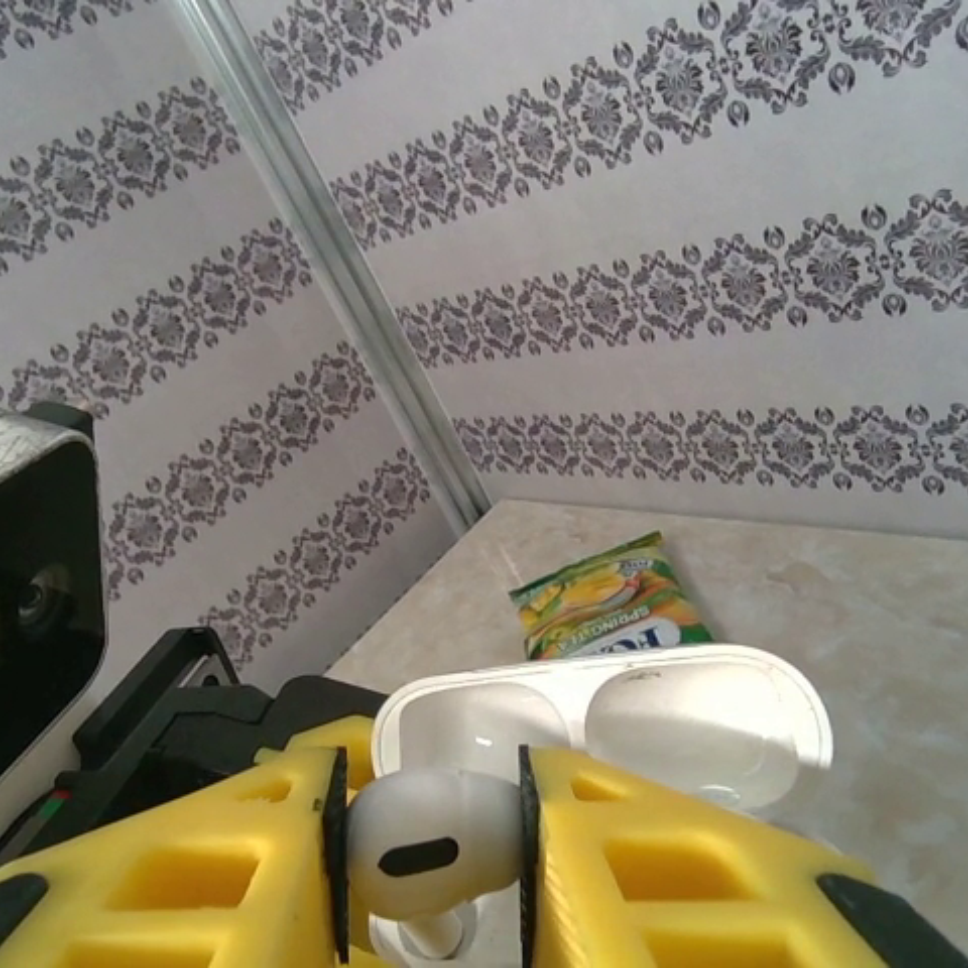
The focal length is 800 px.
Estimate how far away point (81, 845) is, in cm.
6.8
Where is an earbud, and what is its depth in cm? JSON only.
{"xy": [434, 835], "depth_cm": 8.3}
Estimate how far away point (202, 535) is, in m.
0.737
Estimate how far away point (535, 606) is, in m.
0.654
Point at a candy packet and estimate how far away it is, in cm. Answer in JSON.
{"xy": [618, 599], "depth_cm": 60.2}
